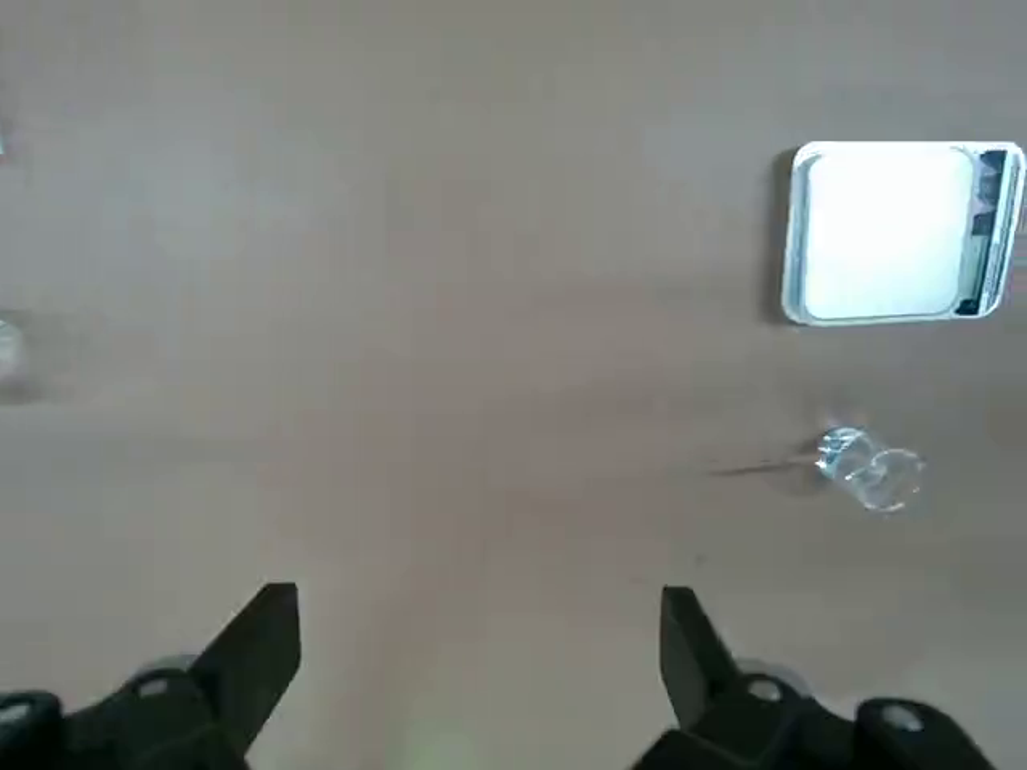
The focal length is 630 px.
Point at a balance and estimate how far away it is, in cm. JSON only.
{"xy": [897, 233], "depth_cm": 51.3}
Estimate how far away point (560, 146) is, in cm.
50.6
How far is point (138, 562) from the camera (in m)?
0.56
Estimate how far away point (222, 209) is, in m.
0.49
